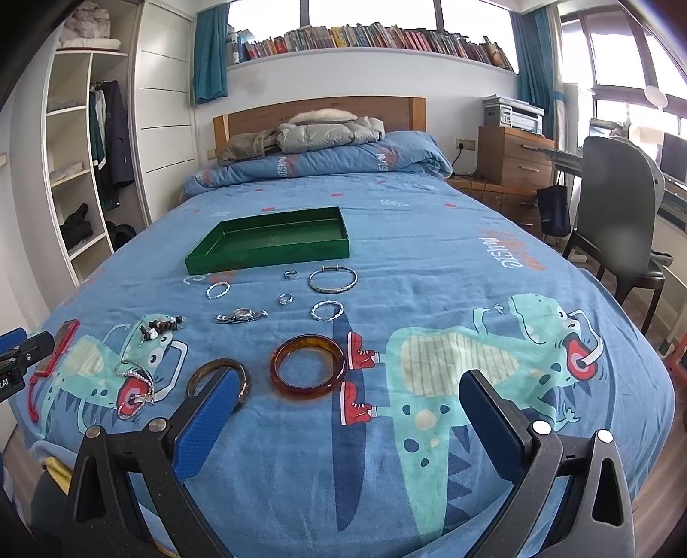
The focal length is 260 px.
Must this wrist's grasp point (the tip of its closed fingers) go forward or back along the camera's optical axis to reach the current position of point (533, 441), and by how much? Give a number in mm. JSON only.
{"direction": "back", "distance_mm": 74}

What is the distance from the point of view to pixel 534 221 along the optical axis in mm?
1585

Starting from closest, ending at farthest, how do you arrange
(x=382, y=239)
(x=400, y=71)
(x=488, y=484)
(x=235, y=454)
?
(x=488, y=484) < (x=235, y=454) < (x=382, y=239) < (x=400, y=71)

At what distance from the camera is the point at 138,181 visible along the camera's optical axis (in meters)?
1.110

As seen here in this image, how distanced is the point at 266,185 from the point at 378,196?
62.3cm

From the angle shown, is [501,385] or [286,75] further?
[286,75]

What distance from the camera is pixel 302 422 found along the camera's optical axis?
0.676 ft

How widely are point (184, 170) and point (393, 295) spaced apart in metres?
1.997

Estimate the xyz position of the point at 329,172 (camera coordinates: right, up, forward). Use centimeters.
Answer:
(-10.5, 64.0, 130.6)

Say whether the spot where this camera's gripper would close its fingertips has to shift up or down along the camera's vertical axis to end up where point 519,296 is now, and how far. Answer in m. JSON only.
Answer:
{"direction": "up", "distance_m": 0.031}

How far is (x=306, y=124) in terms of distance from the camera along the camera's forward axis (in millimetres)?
1312

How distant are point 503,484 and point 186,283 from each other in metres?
0.514

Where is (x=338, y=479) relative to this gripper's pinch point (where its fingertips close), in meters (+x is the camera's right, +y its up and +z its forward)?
(-0.009, -0.106, 0.036)

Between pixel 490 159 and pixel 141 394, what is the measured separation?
2123 millimetres

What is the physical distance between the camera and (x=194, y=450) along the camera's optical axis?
64 millimetres

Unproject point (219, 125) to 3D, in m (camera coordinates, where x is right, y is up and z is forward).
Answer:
(-0.978, 1.263, 1.519)

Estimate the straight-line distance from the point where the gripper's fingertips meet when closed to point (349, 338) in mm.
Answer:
157

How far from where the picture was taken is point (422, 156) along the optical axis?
1295mm

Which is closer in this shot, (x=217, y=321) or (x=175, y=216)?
(x=217, y=321)

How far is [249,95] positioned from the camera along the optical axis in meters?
1.458

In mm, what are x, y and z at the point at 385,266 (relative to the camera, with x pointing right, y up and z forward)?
(57, 41, 415)

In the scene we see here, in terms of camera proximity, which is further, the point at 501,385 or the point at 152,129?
the point at 152,129

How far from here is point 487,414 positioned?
77 millimetres

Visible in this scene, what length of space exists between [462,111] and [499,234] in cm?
166.8

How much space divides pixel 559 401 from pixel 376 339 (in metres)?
0.207

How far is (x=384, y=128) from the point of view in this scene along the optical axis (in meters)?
1.590

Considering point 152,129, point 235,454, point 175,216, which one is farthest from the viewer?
point 152,129
